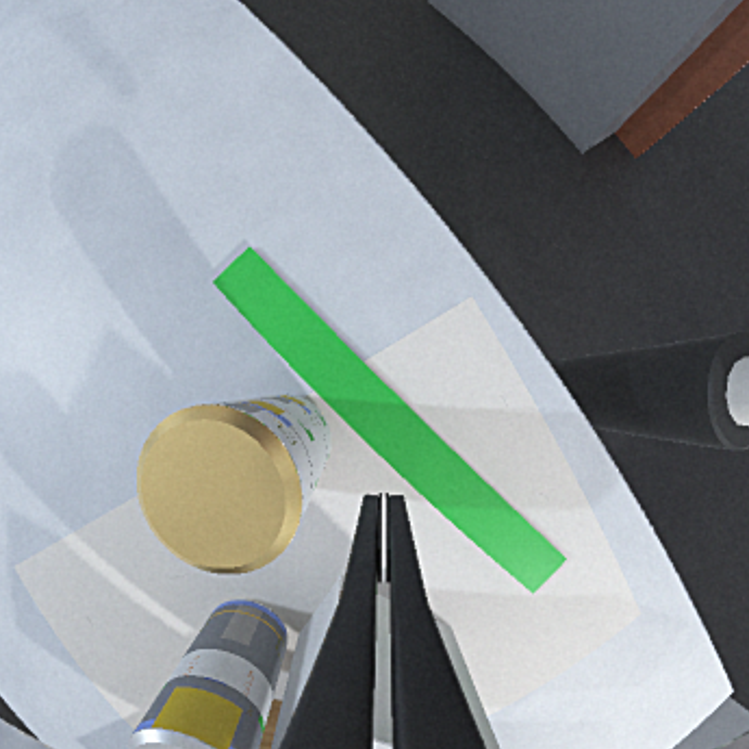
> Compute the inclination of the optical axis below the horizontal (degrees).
88
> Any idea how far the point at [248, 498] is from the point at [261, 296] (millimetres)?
156
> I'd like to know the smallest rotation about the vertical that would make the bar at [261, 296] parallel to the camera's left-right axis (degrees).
45
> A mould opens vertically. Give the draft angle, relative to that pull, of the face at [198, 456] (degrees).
90
